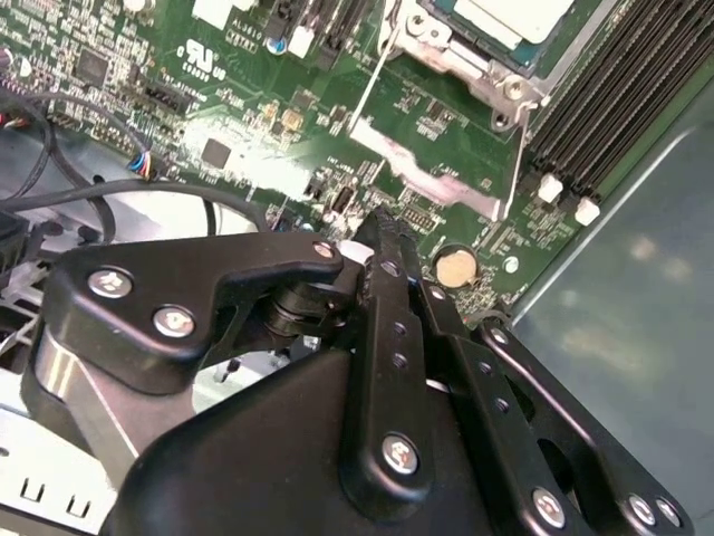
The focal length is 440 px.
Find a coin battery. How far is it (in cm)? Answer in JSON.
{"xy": [455, 268], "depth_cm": 21.2}
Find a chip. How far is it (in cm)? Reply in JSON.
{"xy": [515, 17], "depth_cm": 16.1}
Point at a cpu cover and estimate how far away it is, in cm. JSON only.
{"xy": [453, 59], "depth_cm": 17.1}
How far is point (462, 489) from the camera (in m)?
0.070
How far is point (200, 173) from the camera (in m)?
0.200
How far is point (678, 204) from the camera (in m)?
0.185
